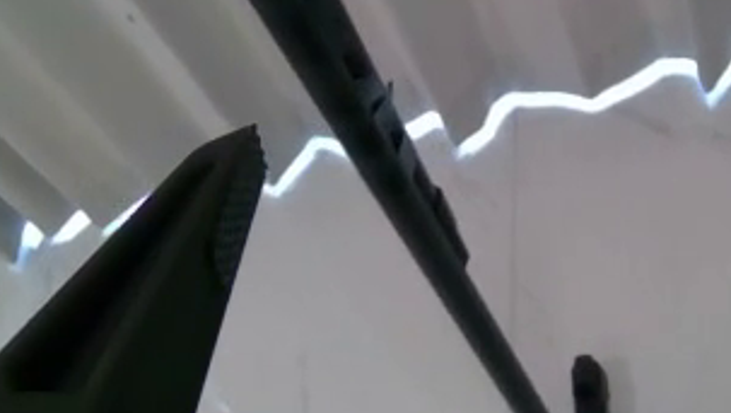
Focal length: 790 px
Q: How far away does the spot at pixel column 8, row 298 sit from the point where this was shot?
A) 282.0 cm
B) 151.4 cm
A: B
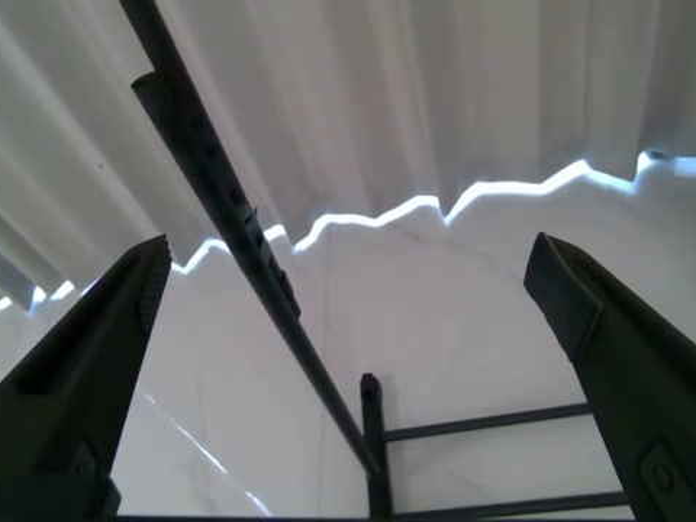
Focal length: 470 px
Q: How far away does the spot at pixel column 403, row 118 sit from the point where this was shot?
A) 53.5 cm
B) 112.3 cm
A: B
